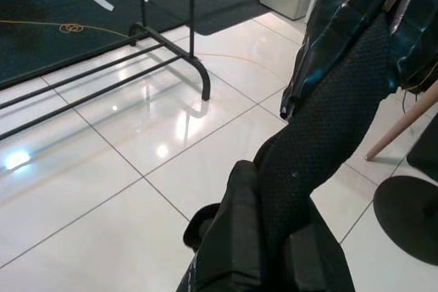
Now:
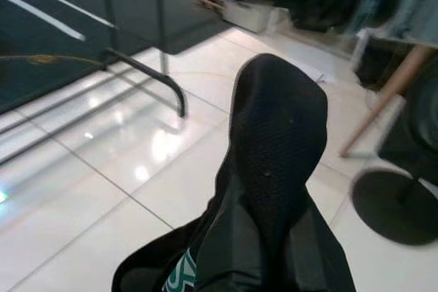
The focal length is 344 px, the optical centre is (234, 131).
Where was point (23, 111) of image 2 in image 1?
[48, 79]
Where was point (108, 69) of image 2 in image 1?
[136, 44]
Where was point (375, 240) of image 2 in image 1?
[395, 254]
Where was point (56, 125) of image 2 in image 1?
[77, 97]
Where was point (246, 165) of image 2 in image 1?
on the gripper
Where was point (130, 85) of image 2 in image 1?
[157, 62]
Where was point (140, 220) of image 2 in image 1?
[150, 203]
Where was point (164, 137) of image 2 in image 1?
[185, 119]
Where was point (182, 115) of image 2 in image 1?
[206, 98]
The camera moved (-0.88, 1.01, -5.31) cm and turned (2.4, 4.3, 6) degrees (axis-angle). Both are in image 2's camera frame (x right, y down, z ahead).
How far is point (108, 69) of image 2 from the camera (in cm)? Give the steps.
Same point in image 1: (136, 44)
Lens distortion: small
Without the rotation = (136, 44) rotated by (-2.4, -4.3, -6) degrees = (100, 69)
Disparity in x = 100 − 108 = -8 px, too small to triangulate
Depth by eye ≈ 145.6 cm
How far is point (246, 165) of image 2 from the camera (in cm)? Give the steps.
Same point in image 1: it moves with the camera, so can't triangulate
Depth by eye ≈ 7.7 cm
